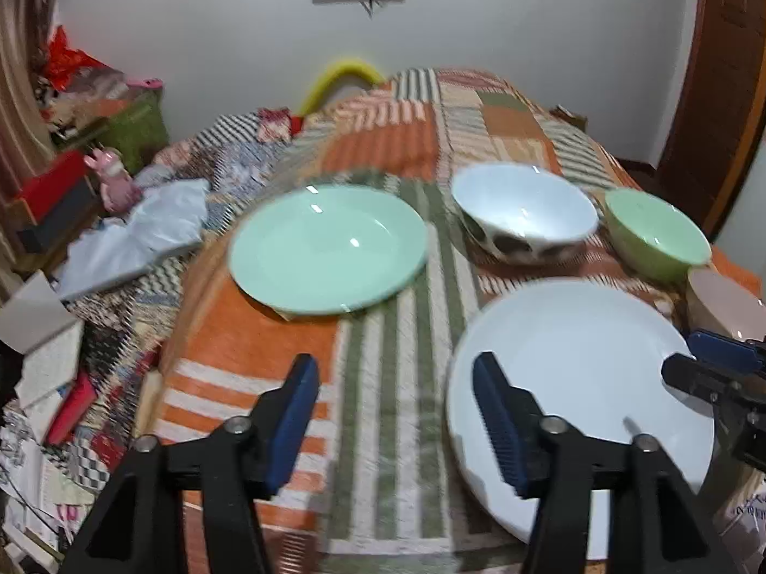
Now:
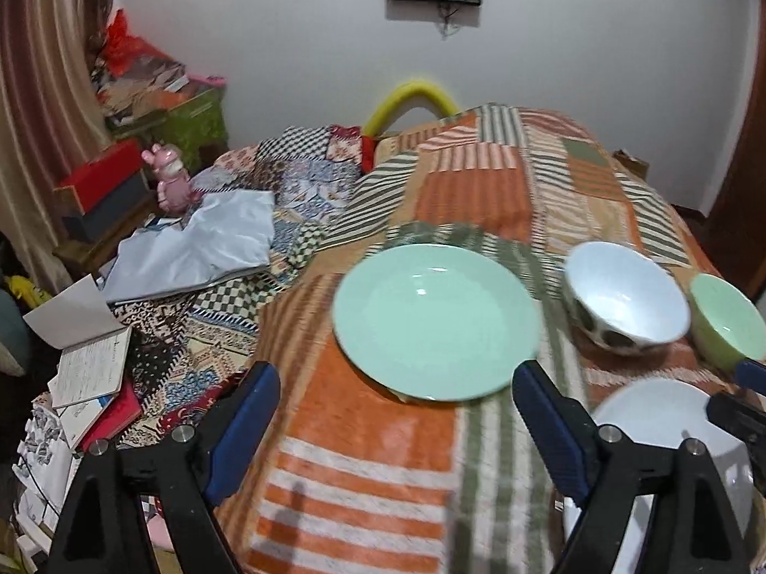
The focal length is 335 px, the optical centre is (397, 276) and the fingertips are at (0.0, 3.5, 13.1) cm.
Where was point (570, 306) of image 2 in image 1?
[463, 223]
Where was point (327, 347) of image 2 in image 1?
[224, 282]
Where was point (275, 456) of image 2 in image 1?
[170, 377]
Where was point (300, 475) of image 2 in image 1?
[191, 394]
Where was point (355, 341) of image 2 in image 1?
[246, 273]
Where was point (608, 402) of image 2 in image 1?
[494, 305]
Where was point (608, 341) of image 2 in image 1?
[502, 248]
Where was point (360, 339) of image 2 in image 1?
[251, 271]
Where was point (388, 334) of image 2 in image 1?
[279, 265]
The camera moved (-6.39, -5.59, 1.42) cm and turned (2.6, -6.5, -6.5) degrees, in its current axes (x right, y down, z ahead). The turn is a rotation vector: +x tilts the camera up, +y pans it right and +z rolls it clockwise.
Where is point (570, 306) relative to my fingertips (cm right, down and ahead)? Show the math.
Same point in image 1: (463, 223)
Lens distortion: too large to triangulate
Depth by eye ~ 28.9 cm
Right of the camera ~ 16.5 cm
Down from the camera ~ 2.9 cm
Offset = (right, down, depth) - fingertips = (16.5, 2.9, 28.9) - (0.0, 3.5, 13.1) = (16.5, -0.6, 15.8) cm
Is that point where the fingertips would close? no
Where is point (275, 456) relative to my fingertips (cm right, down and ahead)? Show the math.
Same point in image 1: (170, 377)
Lens distortion: too large to triangulate
Depth by eye ~ 19.0 cm
Right of the camera ~ -8.2 cm
Down from the camera ~ 12.1 cm
Offset = (right, down, depth) - fingertips = (-8.2, 12.1, 19.0) - (0.0, 3.5, 13.1) = (-8.2, 8.6, 5.9) cm
Is that point where the fingertips would close? no
